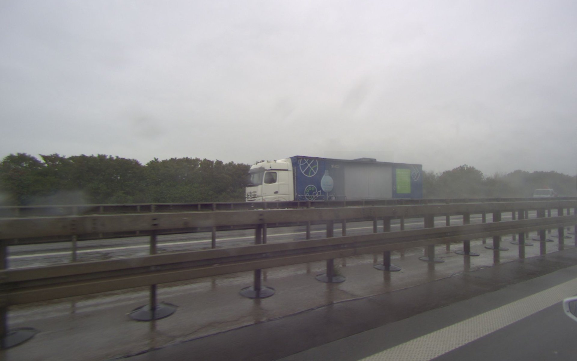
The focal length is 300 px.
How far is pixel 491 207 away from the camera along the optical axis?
7.45 meters

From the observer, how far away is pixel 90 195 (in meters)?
22.6

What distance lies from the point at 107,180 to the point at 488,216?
83.4 ft

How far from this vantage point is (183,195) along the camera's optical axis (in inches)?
1041

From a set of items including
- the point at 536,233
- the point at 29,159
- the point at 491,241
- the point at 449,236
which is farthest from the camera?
the point at 29,159

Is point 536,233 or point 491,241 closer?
point 491,241

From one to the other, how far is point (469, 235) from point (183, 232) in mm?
5892

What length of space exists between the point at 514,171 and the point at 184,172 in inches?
2607

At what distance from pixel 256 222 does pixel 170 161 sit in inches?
991

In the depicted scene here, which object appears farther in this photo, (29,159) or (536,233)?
(29,159)

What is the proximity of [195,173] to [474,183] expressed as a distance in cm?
4843

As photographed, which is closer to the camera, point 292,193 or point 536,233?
point 536,233

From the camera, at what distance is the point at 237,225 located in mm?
3923

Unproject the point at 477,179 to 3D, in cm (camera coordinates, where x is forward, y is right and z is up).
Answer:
(5416, 3418, 60)

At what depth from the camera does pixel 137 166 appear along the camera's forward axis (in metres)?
25.1

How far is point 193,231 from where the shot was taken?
3521mm

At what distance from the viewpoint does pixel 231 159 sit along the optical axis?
3057 centimetres

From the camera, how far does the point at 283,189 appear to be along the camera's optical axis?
19.7 metres

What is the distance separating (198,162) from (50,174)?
11.7 m

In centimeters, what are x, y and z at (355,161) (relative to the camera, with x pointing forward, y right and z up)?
(2308, 505, 162)

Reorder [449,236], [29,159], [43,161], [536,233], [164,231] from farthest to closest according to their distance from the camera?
[43,161] → [29,159] → [536,233] → [449,236] → [164,231]

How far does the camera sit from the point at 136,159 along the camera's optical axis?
85.5 feet

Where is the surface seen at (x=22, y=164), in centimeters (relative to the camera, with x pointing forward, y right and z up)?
(2202, -1998, 132)
